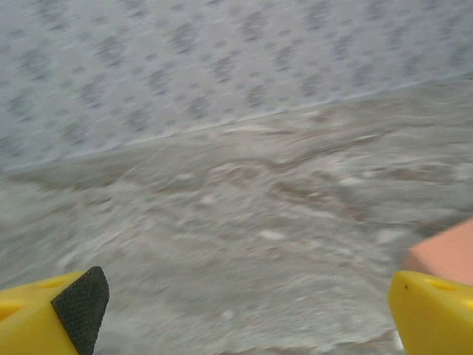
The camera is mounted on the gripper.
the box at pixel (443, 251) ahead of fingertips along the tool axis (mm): 173
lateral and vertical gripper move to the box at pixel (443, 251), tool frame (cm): right: 21, then down: 13
